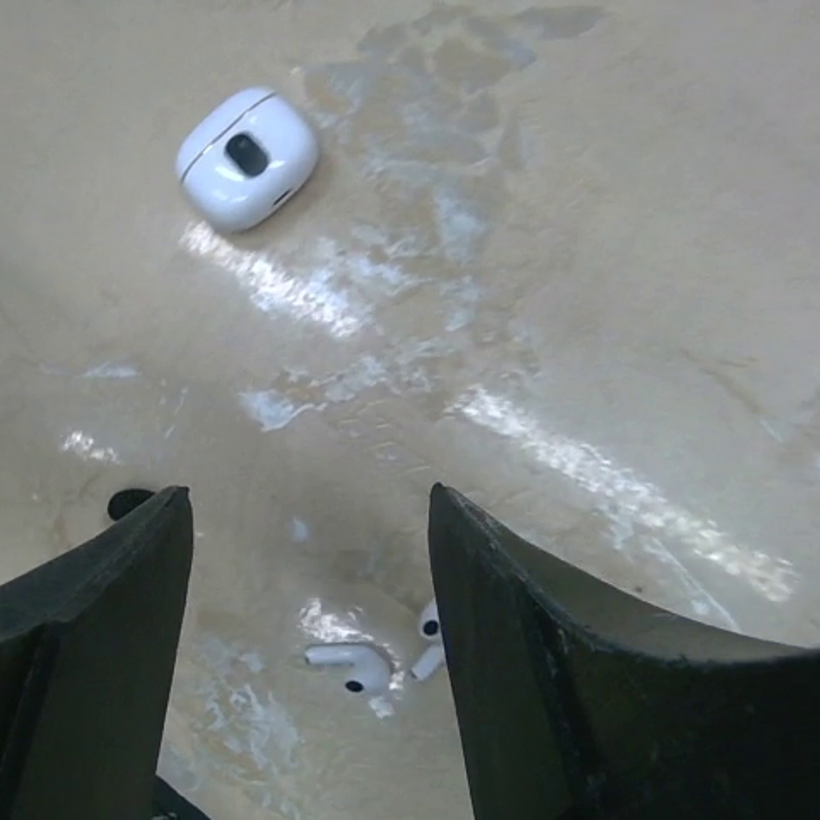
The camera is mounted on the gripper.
**Question:** What is the distance that the fingertips are from the charging case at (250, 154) (meters)?
**Answer:** about 0.16 m

**Question:** Give the straight-line distance between the white earbud at (371, 670) and the tool tip. Report lengths in meters.
**Answer:** about 0.11 m

